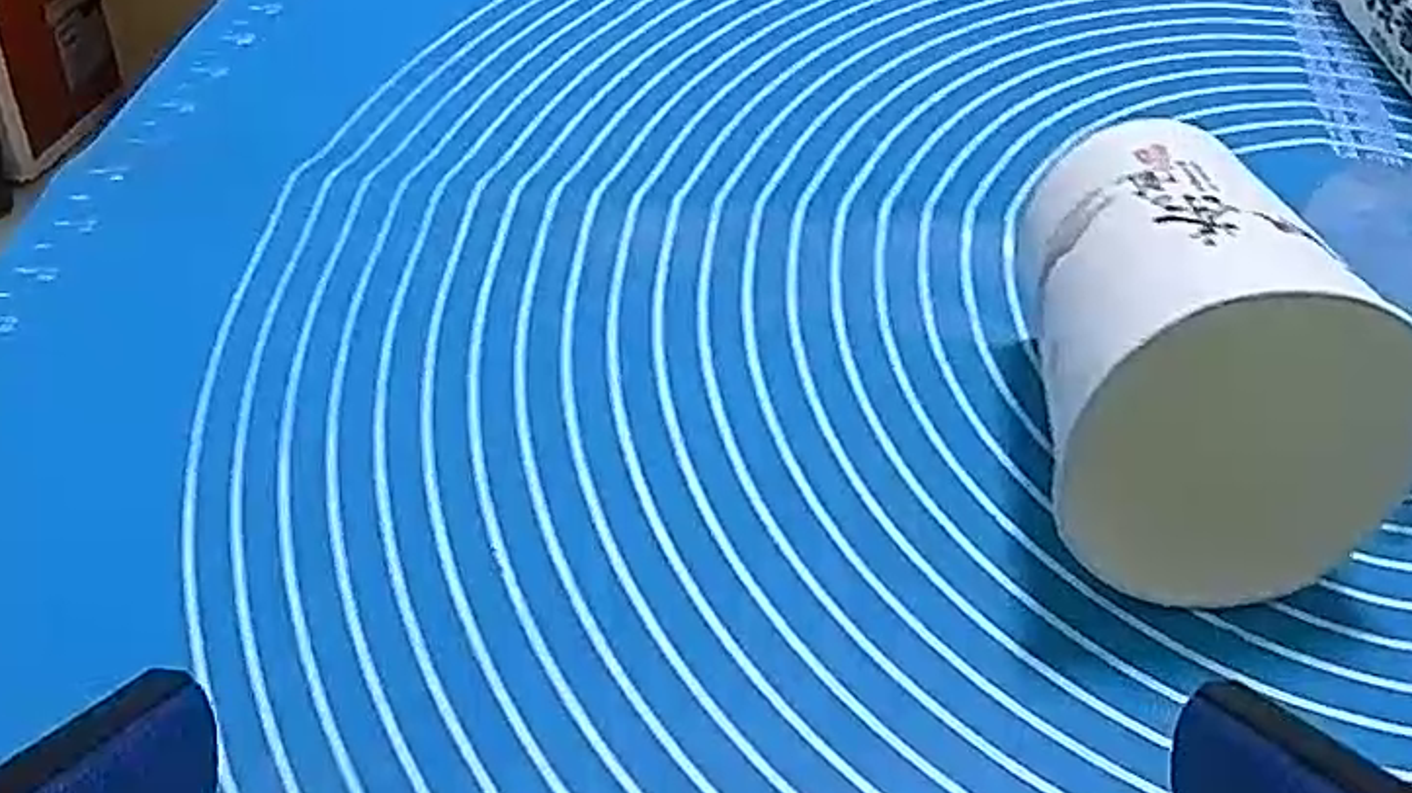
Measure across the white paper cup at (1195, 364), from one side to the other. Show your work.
Physical size ≈ 6.5 cm
Opposite edges: (1054, 521), (1315, 232)
Apparent size = √((1315 - 1054)² + (521 - 232)²) = 389 px
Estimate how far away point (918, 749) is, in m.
0.230
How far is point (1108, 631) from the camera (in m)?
0.246
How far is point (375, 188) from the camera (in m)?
0.353
